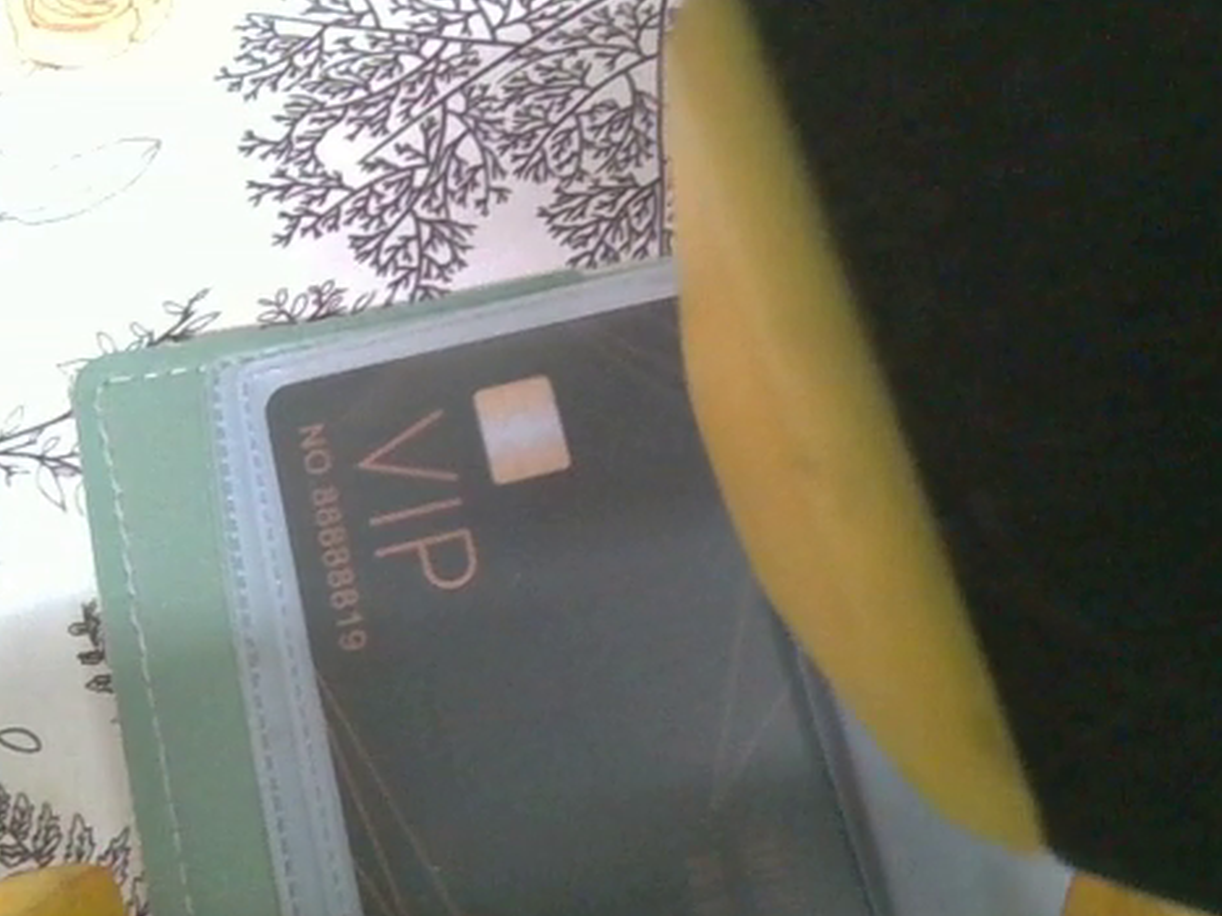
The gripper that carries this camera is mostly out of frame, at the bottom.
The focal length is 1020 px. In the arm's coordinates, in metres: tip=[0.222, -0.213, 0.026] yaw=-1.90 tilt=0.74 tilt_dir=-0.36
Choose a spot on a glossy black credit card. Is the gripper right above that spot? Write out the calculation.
Glossy black credit card: pixel (582, 770)
Going straight down, the gripper lands at: (631, 901)
Offset right in the picture ≈ -0.005 m
Offset up in the picture ≈ 0.013 m
Picture right, in the arm's axes = (cos(yaw), sin(yaw)) = (cos(-1.90), sin(-1.90)) = (-0.323, -0.946)
Picture up, in the arm's axes = (-sin(yaw), cos(yaw)) = (0.946, -0.323)
Move = offset right * picture right + offset up * picture up = -0.005 * (-0.323, -0.946) + 0.013 * (0.946, -0.323) = (0.014, 0.001) m
New position = tip + move = (0.222, -0.213) + (0.014, 0.001) = (0.236, -0.212) m
Distance to move = sqrt(0.014^2 + 0.001^2) = 0.014 m
Lined up (within 0.02 m)? 0.014 < 0.02, so yes
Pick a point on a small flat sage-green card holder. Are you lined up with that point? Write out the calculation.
Small flat sage-green card holder: pixel (163, 692)
Going straight down, the gripper lands at: (631, 901)
Offset right in the picture ≈ -0.047 m
Offset up in the picture ≈ 0.021 m
Picture right, in the arm's axes = (cos(yaw), sin(yaw)) = (cos(-1.90), sin(-1.90)) = (-0.323, -0.946)
Picture up, in the arm's axes = (-sin(yaw), cos(yaw)) = (0.946, -0.323)
Move = offset right * picture right + offset up * picture up = -0.047 * (-0.323, -0.946) + 0.021 * (0.946, -0.323) = (0.035, 0.038) m
New position = tip + move = (0.222, -0.213) + (0.035, 0.038) = (0.257, -0.175) m
Distance to move = sqrt(0.035^2 + 0.038^2) = 0.052 m
Lined up (within 0.02 m)? 0.052 >= 0.02, so no
